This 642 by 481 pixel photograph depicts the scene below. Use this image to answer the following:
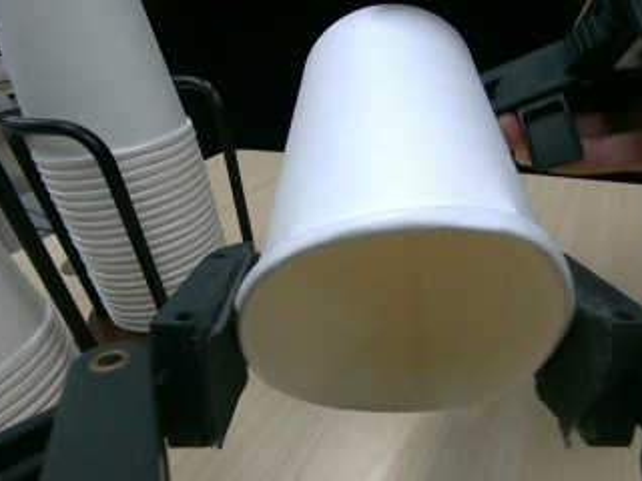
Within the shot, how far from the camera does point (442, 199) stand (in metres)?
0.06

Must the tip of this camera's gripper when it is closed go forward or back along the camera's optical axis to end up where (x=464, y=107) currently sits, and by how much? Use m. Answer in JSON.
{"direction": "back", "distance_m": 0.032}

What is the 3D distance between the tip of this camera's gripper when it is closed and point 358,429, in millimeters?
99

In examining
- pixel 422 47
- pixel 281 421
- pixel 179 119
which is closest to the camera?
pixel 422 47

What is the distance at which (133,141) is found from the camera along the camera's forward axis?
195 mm

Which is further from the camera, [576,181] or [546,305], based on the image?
[576,181]

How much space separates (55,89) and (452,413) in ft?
0.69

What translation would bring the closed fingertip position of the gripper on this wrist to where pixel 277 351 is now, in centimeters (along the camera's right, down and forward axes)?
(-2.4, 1.3, -3.3)

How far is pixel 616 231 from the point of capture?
28.2cm

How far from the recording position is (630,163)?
0.16m

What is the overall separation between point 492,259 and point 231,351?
0.05m

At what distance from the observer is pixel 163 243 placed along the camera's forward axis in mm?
215

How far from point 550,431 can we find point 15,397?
205 mm

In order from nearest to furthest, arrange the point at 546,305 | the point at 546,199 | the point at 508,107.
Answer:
1. the point at 546,305
2. the point at 508,107
3. the point at 546,199

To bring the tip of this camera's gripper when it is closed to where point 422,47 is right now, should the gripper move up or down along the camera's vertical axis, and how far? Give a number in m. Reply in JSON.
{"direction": "up", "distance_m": 0.050}

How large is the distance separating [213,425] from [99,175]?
0.506 ft

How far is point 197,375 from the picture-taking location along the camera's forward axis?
69 mm

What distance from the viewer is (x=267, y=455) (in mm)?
177

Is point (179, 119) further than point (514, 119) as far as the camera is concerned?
Yes

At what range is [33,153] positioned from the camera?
0.20 meters

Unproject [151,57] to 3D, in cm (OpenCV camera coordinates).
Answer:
(-7.5, -8.1, 19.7)

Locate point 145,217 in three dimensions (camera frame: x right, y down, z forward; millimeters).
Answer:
(-81, -11, 207)

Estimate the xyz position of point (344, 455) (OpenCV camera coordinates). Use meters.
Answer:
(0.009, 0.086, 0.172)

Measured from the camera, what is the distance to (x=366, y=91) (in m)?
0.08

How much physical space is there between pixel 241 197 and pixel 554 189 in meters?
0.25

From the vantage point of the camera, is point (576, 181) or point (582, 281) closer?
point (582, 281)

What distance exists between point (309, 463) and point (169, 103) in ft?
0.55
